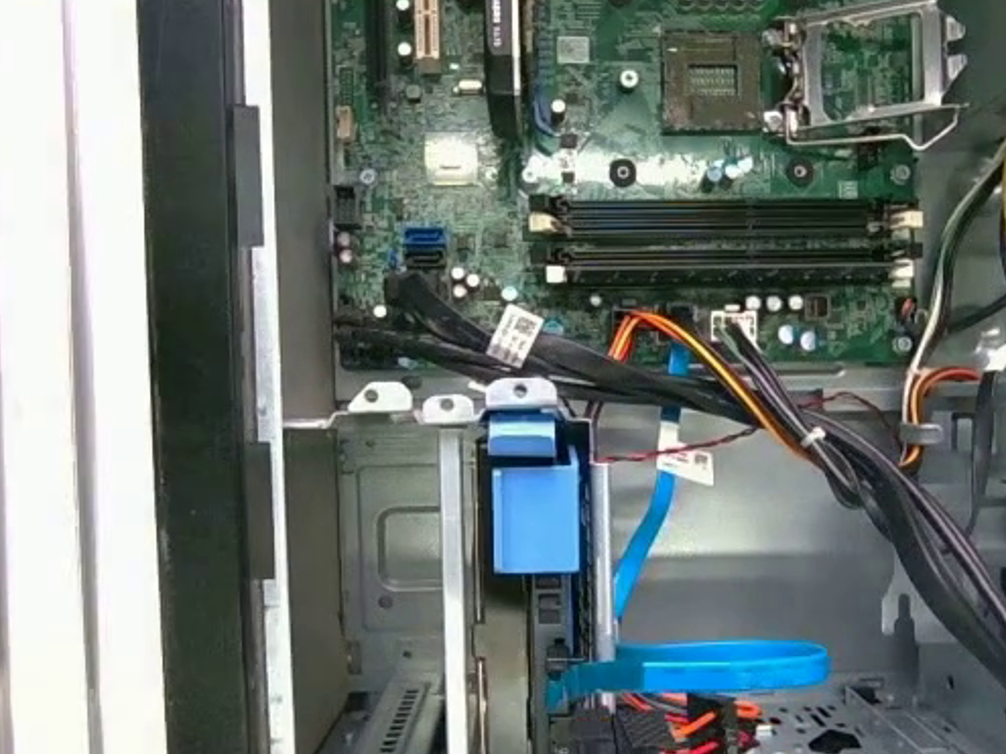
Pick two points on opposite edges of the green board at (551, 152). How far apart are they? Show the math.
Real size: about 24.0 cm
Endpoints: (334, 152), (909, 152)
Size in pixels = 909 - 334 = 575 px
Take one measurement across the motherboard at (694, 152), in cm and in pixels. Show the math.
Real size: about 24.2 cm
Endpoints: (332, 152), (913, 152)
Size in pixels = 913 - 332 = 581 px
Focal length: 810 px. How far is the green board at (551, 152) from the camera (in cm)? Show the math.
Distance = focal length * real size / size in pixels = 810 * 24.0 / 575 = 33.8 cm
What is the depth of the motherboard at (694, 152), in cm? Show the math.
Distance = focal length * real size / size in pixels = 810 * 24.2 / 581 = 33.7 cm
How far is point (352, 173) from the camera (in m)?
0.33
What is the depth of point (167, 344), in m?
0.18
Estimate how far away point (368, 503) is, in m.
0.35
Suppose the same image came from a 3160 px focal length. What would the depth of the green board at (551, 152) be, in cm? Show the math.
Distance = focal length * real size / size in pixels = 3160 * 24.0 / 575 = 131.9 cm
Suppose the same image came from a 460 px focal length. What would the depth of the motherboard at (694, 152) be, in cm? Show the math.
Distance = focal length * real size / size in pixels = 460 * 24.2 / 581 = 19.2 cm
